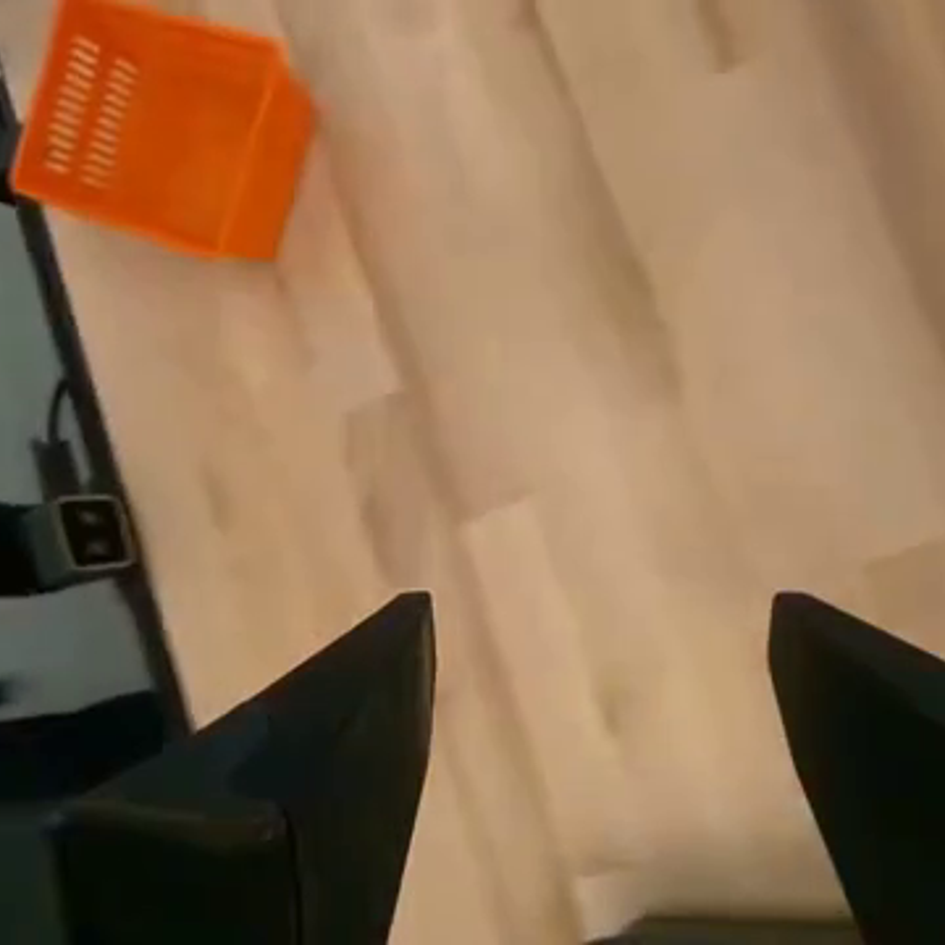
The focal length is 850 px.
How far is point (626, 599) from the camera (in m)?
0.42
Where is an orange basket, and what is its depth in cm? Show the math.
Pixel: (169, 116)
Edges: (36, 92), (299, 164)
Apparent span = √((299 - 36)² + (164 - 92)²) = 273 px
Real span ≈ 15.7 cm
Depth = focal length × real span / apparent span = 850 × 15.7 / 273 = 48.9 cm
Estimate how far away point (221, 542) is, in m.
0.50
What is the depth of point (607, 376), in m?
0.43
